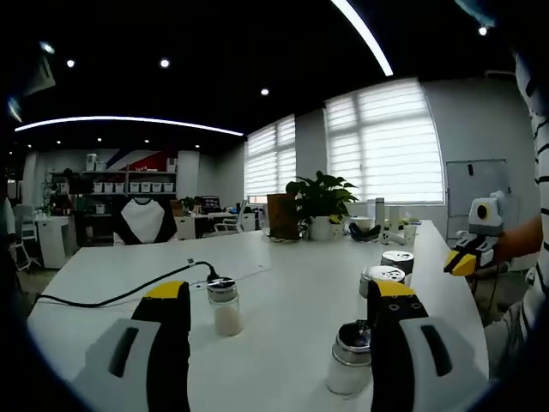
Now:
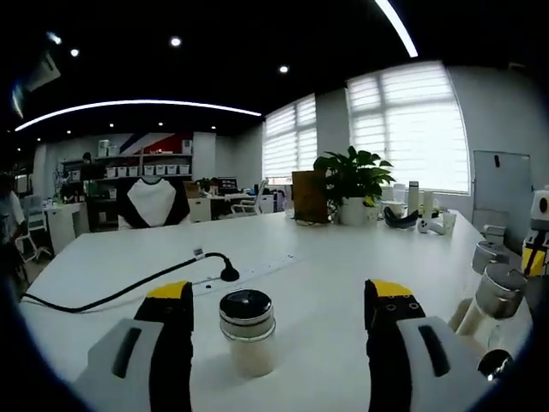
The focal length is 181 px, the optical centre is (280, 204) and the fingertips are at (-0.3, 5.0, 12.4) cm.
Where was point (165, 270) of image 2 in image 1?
[161, 276]
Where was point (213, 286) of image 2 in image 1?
[201, 286]
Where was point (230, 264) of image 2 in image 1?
[214, 271]
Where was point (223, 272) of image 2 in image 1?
[208, 277]
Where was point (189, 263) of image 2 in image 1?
[182, 269]
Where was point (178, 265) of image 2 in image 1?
[173, 272]
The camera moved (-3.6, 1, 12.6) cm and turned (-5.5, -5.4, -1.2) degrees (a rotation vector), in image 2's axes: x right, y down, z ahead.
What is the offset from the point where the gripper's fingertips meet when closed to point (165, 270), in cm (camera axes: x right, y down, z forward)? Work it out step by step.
In image 1: (161, 276)
Lens distortion: too large to triangulate
Depth by eye ≈ 23.8 cm
Right of the camera ≈ -18.9 cm
Down from the camera ≈ 11.0 cm
From the fingertips = (right, down, depth) - fingertips = (-18.9, 11.0, 23.8) - (-0.3, 5.0, 12.4) = (-18.6, 6.0, 11.4) cm
Would closing now pinch that exact spot? no
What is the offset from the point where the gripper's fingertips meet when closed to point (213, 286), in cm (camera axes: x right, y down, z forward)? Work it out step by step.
In image 1: (201, 286)
Lens distortion: too large to triangulate
Depth by eye ≈ 28.8 cm
Right of the camera ≈ -12.2 cm
Down from the camera ≈ 14.9 cm
From the fingertips = (right, down, depth) - fingertips = (-12.2, 14.9, 28.8) - (-0.3, 5.0, 12.4) = (-11.9, 9.9, 16.4) cm
Would closing now pinch that exact spot? no
